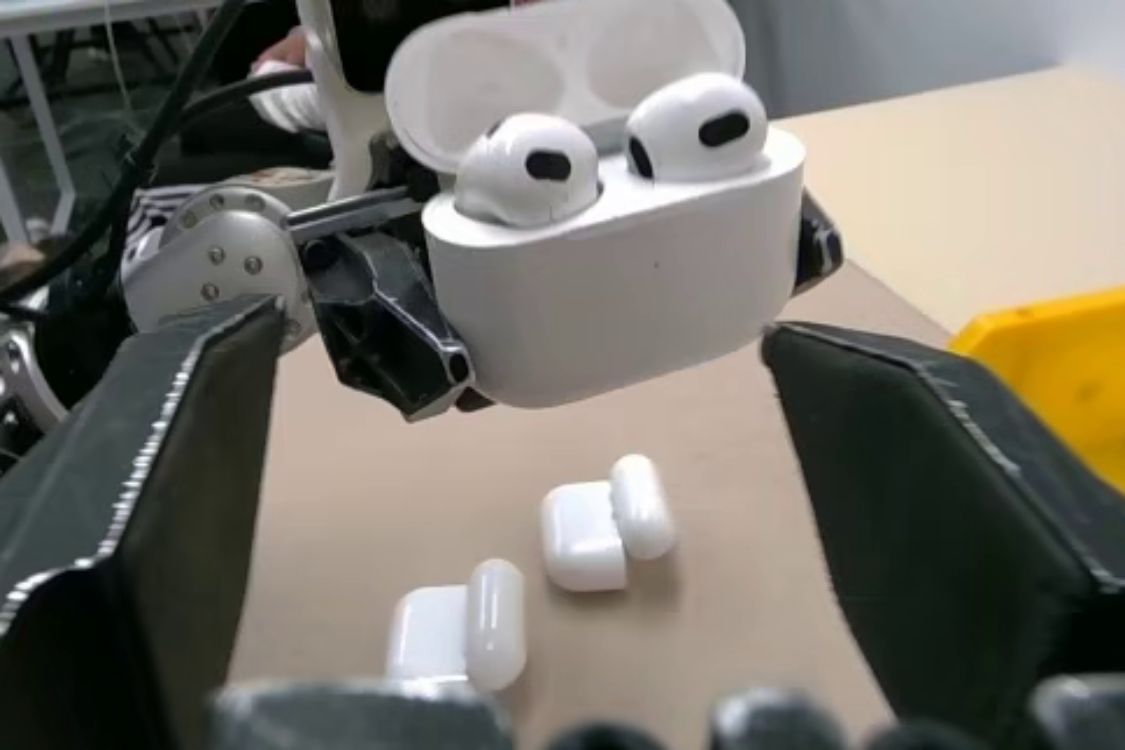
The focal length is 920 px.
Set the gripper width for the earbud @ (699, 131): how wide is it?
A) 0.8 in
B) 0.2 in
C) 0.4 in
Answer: A
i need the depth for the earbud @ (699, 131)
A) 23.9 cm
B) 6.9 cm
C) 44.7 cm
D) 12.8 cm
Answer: D
